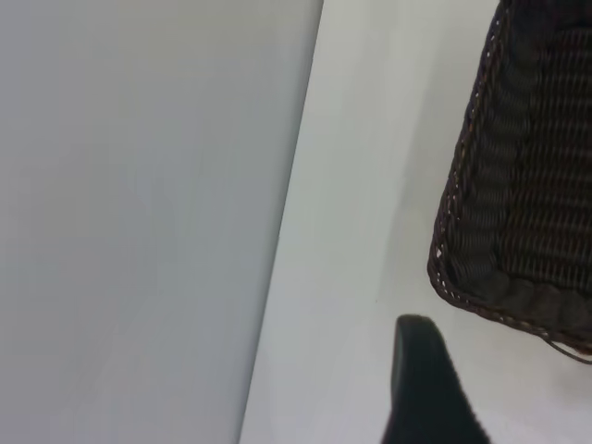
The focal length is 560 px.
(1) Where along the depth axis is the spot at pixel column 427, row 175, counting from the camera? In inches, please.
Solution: 25.4 in from the camera.
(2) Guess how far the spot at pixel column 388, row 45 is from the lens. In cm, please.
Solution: Close to 68.8 cm.
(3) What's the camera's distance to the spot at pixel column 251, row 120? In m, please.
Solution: Looks like 0.675 m.
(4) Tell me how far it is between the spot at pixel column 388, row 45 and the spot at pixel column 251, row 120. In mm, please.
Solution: It comes to 190 mm.
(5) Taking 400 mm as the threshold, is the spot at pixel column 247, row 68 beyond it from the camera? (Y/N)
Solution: Y
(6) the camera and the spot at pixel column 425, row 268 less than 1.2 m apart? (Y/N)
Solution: Y
